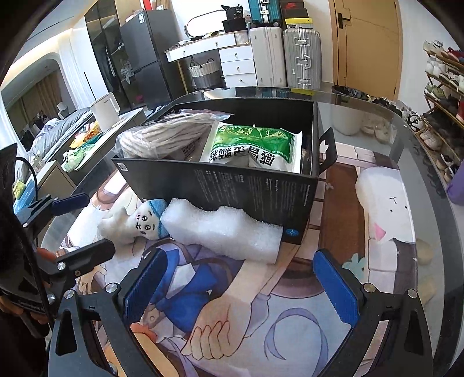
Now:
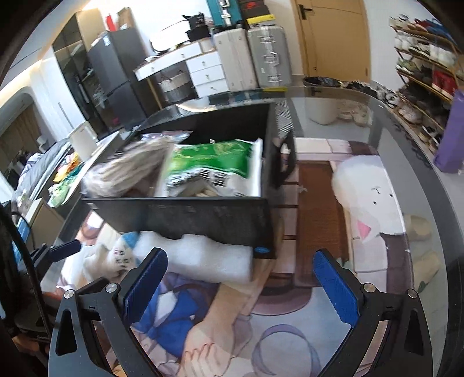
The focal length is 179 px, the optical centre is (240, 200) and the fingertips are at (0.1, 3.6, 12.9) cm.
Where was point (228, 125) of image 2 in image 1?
[269, 114]
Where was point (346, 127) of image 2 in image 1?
[368, 141]
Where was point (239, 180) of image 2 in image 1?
[283, 163]
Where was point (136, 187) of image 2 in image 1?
[172, 156]
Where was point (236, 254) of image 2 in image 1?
[268, 232]
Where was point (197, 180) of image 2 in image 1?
[243, 156]
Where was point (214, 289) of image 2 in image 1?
[237, 265]
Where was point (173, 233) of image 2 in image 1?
[209, 204]
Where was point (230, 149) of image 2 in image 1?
[274, 134]
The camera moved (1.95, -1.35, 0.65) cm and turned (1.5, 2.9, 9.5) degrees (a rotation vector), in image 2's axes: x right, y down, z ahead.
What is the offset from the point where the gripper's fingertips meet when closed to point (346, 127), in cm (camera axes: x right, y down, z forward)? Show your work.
Match in image 1: (368, 141)
Lens distortion: too large to triangulate
Estimated depth ~ 24.0 cm
Right of the camera ~ 17.7 cm
Down from the camera ~ -12.2 cm
Offset = (right, down, depth) - fingertips = (17.7, -12.2, 24.0) - (0.1, 3.6, 12.9) = (17.6, -15.8, 11.1) cm
Is that point where the fingertips would close? no
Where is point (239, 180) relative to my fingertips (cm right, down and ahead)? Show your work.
Match in image 1: (283, 163)
Lens distortion: small
With the camera's turn undone = (283, 163) rotated by (-1.5, -2.9, -9.5) degrees = (267, 162)
Shift in x = 267 - 239 = 28 px
Pixels from centre = 267 - 240 = 27 px
Depth = (focal length * move right - pixels from centre * move ahead) / shift = (179 * 1.95 - 27 * 0.65) / 28 = (349.05 - 17.55) / 28 = 331.5 / 28 = 11.8 cm
Right of the camera = (x - centre x) * depth / focal length = (239 - 240) * 11.8 / 179 = -0.1 cm
Down from the camera = (y - centre y) * depth / focal length = (180 - 200) * 11.8 / 179 = -1.3 cm
Offset = (right, down, depth) - fingertips = (-0.1, -1.3, 11.8) - (0.1, 3.6, 12.9) = (-0.2, -4.9, -1.1) cm
Is that point where the fingertips would close? no
